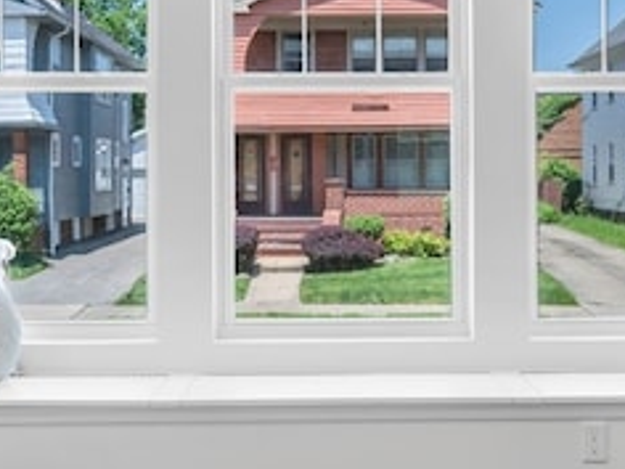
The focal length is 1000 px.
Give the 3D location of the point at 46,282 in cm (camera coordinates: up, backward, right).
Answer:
(-17, -361, -95)

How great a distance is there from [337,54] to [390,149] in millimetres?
391

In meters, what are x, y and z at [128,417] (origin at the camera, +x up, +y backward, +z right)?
(-0.55, -3.10, -0.56)

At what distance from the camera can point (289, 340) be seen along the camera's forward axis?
352 cm

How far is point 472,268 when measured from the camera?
11.4 feet

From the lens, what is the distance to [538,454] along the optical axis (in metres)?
3.10

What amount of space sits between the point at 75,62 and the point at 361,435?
164cm

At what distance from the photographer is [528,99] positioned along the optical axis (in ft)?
11.3

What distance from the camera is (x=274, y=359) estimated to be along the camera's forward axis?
348 centimetres

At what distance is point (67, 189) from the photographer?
3.59m

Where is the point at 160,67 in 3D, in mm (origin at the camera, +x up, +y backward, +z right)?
(579, -3433, -525)

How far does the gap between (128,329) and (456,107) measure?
1.40 m

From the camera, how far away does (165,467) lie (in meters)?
3.11

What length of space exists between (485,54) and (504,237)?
64cm

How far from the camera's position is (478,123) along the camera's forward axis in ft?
11.2

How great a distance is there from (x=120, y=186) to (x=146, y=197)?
109mm

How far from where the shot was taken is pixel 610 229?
3.55 m

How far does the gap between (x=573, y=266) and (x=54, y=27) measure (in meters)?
2.04
